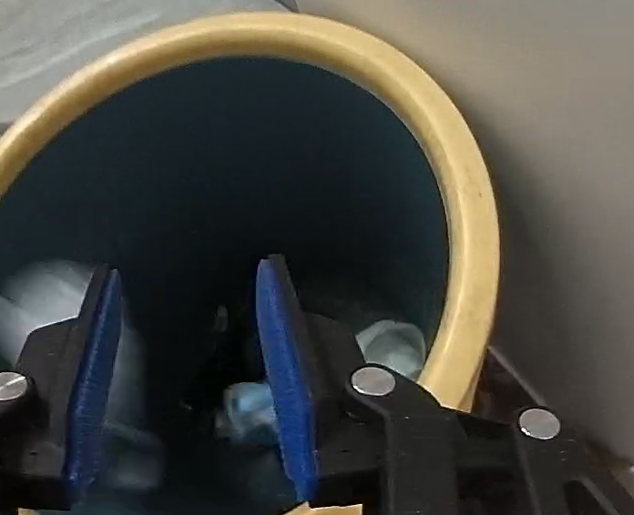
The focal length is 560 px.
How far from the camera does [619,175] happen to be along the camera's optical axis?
0.159 m

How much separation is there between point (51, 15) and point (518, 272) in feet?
2.818

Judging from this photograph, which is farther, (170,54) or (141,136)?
(141,136)

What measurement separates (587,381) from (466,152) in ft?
0.581

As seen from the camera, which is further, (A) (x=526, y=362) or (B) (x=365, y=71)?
(A) (x=526, y=362)

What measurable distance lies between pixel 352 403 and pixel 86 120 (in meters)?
0.246

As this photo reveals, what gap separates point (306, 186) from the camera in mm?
332

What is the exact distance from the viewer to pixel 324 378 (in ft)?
0.294

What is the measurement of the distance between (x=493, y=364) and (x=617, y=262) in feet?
0.738

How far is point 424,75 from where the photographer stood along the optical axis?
207 mm

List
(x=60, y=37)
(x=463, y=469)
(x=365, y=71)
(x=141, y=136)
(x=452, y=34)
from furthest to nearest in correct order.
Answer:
(x=60, y=37)
(x=141, y=136)
(x=365, y=71)
(x=452, y=34)
(x=463, y=469)

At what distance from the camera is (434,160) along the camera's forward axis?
19.8 cm

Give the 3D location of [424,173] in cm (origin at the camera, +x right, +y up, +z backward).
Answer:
(4.2, 3.1, -21.5)

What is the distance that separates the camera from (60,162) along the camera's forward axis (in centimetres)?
27.6

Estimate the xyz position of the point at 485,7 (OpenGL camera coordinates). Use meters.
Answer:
(0.056, 0.074, -0.159)

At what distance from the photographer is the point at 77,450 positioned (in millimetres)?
70

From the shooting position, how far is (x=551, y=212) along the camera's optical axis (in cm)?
21.4

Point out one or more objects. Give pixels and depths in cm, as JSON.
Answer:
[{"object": "pale bag", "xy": [46, 296], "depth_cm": 28.6}]
